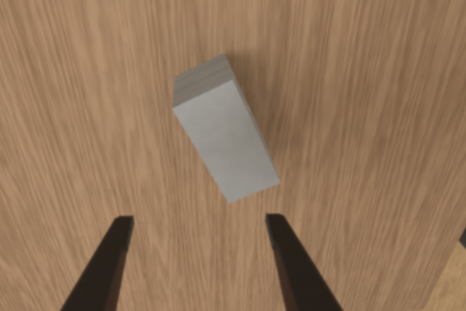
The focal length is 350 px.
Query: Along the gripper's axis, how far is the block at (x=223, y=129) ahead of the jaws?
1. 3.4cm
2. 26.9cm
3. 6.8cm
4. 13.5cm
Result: 3. 6.8cm
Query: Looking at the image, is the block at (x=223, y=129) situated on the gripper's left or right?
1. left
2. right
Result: 2. right
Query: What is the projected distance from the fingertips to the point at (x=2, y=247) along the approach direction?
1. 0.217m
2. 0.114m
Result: 2. 0.114m
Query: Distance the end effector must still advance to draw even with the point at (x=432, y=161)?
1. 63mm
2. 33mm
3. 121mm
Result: 3. 121mm
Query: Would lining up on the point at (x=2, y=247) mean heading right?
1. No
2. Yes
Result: 1. No
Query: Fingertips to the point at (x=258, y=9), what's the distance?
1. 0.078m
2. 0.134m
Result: 2. 0.134m
